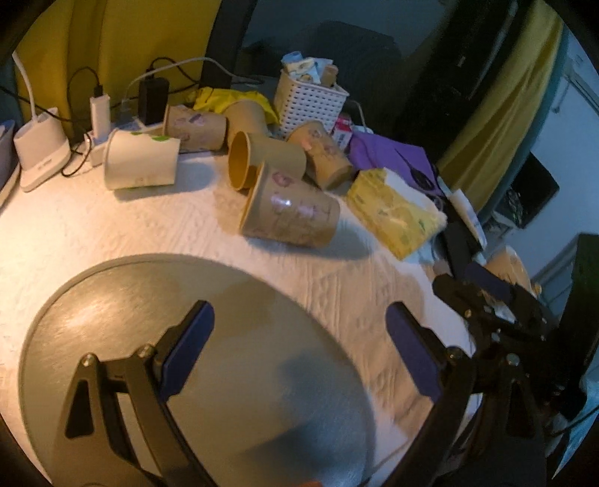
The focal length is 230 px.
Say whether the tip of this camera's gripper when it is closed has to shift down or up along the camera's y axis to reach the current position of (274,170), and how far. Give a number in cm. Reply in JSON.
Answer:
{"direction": "up", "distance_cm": 9.9}

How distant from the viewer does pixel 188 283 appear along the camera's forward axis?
0.176 metres

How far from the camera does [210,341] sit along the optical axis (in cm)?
15.3

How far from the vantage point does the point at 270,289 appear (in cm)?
19.9

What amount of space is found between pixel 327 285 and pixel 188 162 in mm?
236

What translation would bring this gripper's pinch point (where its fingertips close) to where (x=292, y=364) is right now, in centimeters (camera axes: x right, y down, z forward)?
(-0.4, 6.1, 3.2)

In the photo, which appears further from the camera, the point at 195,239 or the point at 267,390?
the point at 195,239

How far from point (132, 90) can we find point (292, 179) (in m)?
0.298

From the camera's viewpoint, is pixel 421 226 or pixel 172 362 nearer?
pixel 172 362

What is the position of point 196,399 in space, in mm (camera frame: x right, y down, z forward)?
(-72, 110, 122)

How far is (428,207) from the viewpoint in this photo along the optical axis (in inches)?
10.17

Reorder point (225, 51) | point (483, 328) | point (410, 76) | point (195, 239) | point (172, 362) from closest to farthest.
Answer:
point (172, 362) → point (483, 328) → point (195, 239) → point (225, 51) → point (410, 76)

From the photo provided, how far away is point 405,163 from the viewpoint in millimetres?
405

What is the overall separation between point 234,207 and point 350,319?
6.74 inches

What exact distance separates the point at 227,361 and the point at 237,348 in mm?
14

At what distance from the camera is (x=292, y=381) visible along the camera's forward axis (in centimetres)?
15.3

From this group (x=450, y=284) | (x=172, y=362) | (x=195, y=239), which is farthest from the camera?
(x=195, y=239)

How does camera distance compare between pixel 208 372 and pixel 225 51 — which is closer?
pixel 208 372

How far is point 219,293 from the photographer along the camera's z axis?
0.181m

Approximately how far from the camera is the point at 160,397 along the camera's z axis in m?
0.052

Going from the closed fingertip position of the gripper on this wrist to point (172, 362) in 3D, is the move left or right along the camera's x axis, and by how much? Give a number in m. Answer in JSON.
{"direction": "left", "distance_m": 0.048}

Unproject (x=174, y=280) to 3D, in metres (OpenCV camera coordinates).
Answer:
(-0.104, 0.032, 0.172)

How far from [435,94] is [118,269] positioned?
1.083 metres

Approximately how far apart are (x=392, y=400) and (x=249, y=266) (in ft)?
0.619

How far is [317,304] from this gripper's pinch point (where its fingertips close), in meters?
0.081

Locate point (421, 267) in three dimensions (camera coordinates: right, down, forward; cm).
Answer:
(17.0, 3.5, 28.3)

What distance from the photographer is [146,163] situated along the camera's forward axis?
18.9cm
